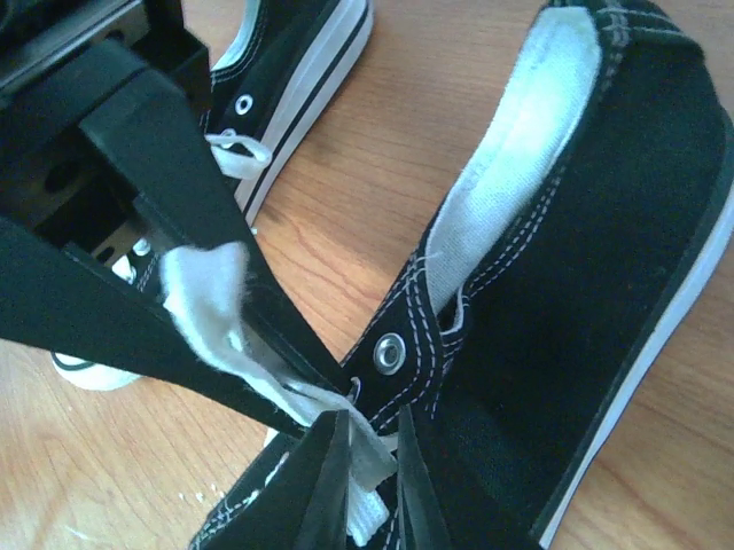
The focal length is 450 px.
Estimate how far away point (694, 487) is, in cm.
11.4
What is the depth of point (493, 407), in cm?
11.6
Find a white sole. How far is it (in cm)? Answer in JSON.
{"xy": [335, 34], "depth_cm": 20.8}
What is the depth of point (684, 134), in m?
0.108
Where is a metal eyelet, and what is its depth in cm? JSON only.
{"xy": [391, 352], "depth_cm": 10.7}
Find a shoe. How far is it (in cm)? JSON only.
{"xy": [294, 50], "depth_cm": 20.6}
